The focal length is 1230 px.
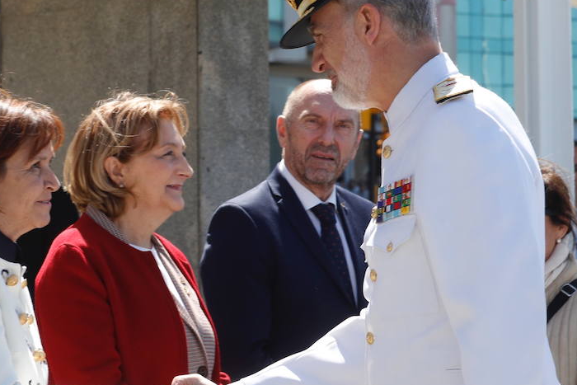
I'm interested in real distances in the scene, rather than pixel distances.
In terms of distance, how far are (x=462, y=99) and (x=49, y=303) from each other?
145 cm

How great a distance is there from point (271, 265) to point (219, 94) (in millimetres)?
2152

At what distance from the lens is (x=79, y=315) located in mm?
3451

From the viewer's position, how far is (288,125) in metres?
4.63

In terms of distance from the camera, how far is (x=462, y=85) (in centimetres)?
270

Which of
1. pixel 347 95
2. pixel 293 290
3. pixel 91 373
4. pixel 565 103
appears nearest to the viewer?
pixel 347 95

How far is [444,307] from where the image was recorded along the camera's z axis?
2.54 m

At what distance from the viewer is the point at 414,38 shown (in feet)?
9.19

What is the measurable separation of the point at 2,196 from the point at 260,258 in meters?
1.41

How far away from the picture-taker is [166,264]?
379 centimetres

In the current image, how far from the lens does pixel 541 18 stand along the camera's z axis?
5.54m

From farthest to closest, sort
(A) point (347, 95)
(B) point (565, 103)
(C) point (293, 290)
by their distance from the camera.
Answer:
1. (B) point (565, 103)
2. (C) point (293, 290)
3. (A) point (347, 95)

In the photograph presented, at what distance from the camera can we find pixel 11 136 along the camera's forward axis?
3076 mm

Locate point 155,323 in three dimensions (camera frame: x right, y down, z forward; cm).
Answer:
(-38, 38, 355)

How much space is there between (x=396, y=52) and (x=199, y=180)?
3.54 m

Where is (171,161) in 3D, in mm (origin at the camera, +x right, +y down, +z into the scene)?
(-356, -93, 3755)

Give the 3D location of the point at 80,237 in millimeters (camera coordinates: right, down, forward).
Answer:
(-611, 133, 3604)

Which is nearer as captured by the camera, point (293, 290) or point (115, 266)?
point (115, 266)

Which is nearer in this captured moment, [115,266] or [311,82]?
[115,266]

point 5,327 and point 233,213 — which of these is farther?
point 233,213

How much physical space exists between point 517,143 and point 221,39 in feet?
12.6

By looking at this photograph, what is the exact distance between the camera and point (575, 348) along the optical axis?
4160mm

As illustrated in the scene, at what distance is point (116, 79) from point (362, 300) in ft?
9.34
